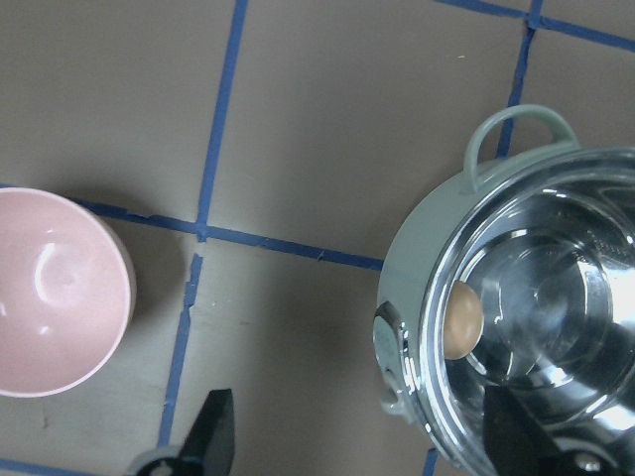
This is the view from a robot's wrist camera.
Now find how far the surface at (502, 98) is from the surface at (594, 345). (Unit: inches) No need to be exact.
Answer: I'd say 9 in.
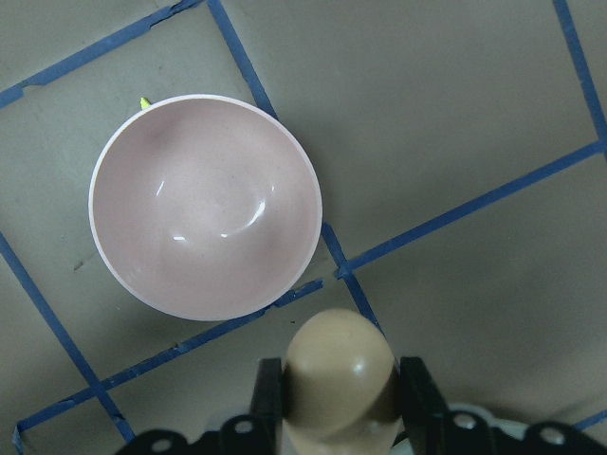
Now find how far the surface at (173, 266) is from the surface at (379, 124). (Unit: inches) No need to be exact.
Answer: I'd say 8 in.
